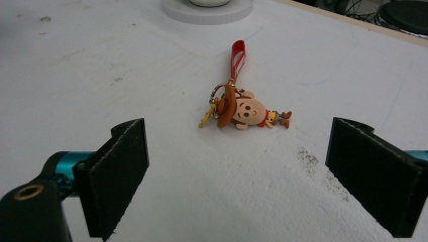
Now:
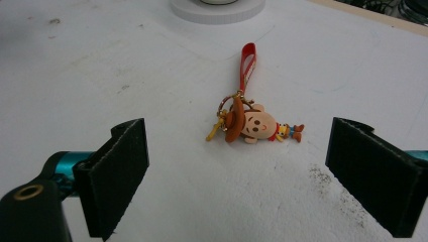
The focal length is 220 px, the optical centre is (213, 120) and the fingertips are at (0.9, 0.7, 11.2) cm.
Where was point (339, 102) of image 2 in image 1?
[323, 93]
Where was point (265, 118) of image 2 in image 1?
[256, 104]
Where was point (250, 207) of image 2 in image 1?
[242, 187]
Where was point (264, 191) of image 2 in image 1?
[256, 171]
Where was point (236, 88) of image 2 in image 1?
[227, 79]
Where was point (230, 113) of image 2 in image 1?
[222, 100]
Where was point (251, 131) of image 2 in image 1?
[242, 116]
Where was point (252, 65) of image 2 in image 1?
[242, 59]
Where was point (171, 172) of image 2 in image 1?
[164, 157]
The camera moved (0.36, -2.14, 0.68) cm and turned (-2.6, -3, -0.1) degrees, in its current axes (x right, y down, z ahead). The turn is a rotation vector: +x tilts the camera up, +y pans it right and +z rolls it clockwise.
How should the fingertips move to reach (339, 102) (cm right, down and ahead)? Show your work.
Match in image 1: (323, 93)
Lens distortion: small
Corrected for the turn = (323, 93) rotated by (2.6, 3, 0.1) degrees = (339, 82)
Shift in y = 82 − 102 = -20 px
Pixels from centre = 82 − 120 = -38 px
Depth = (focal length × move down − pixels from centre × move ahead) / shift = (220 × (-2.14) − (-38) × 0.68) / (-20) = (-470.8 − (-25.84)) / (-20) = -444.96 / (-20) = 22.2 cm
Right of the camera = (x − centre x) × depth / focal length = (339 − 213) × 22.2 / 220 = 12.7 cm
Down from the camera = (y − centre y) × depth / focal length = (102 − 120) × 22.2 / 220 = -1.8 cm
Offset = (right, down, depth) − fingertips = (12.7, -1.8, 22.2) − (0.9, 0.7, 11.2) = (11.8, -2.5, 11.0) cm
Is that point where the fingertips would close? no
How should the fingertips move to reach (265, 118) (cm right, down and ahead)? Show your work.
Match in image 1: (256, 104)
Lens distortion: small
Corrected for the turn = (256, 104) rotated by (2.6, 3, 0.1) degrees = (268, 94)
Shift in y = 94 − 118 = -24 px
Pixels from centre = 94 − 120 = -26 px
Depth = (focal length × move down − pixels from centre × move ahead) / shift = (220 × (-2.14) − (-26) × 0.68) / (-24) = (-470.8 − (-17.68)) / (-24) = -453.12 / (-24) = 18.9 cm
Right of the camera = (x − centre x) × depth / focal length = (265 − 213) × 18.9 / 220 = 4.5 cm
Down from the camera = (y − centre y) × depth / focal length = (118 − 120) × 18.9 / 220 = -0.2 cm
Offset = (right, down, depth) − fingertips = (4.5, -0.2, 18.9) − (0.9, 0.7, 11.2) = (3.6, -0.9, 7.7) cm
Is that point where the fingertips would close? no
